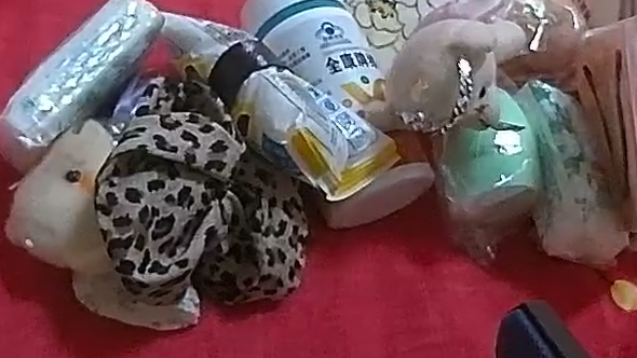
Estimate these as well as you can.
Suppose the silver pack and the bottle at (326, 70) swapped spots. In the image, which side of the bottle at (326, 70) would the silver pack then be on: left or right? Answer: right
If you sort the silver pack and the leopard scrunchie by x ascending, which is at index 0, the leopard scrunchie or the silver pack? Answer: the silver pack
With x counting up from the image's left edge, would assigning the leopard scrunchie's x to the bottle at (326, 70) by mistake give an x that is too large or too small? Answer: too small
